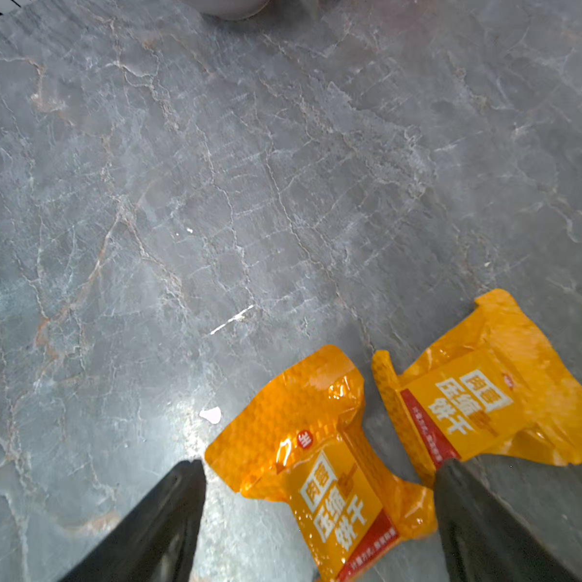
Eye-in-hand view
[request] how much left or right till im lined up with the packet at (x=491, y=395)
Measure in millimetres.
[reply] Right by 67 millimetres.
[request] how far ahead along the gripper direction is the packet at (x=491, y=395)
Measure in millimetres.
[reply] 35 millimetres.
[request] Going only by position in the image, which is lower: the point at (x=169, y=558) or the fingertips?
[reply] The point at (x=169, y=558).
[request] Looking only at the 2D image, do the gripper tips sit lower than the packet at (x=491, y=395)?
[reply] Yes.
